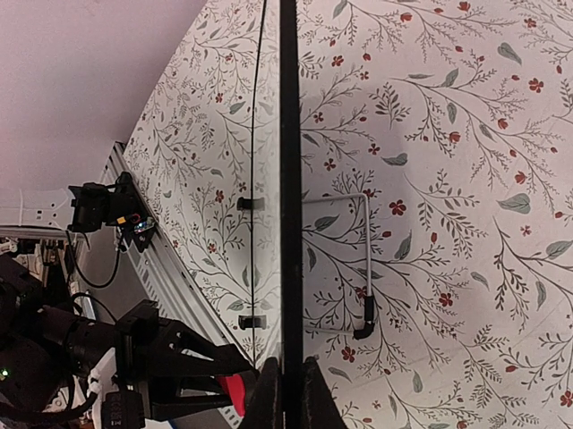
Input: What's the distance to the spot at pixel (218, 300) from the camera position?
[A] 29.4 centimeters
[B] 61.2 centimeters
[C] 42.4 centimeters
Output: C
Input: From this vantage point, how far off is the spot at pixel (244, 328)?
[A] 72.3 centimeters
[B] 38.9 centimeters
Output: B
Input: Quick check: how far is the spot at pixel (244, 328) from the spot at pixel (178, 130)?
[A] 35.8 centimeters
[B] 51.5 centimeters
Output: A
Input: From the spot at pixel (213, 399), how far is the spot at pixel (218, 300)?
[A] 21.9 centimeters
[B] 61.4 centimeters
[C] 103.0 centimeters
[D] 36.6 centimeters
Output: A
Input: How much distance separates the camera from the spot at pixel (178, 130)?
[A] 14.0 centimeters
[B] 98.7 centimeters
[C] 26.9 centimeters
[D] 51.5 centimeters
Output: D
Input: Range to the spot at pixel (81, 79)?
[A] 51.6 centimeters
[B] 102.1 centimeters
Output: A
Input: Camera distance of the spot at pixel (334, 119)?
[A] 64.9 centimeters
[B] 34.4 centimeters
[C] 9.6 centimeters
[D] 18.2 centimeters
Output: B
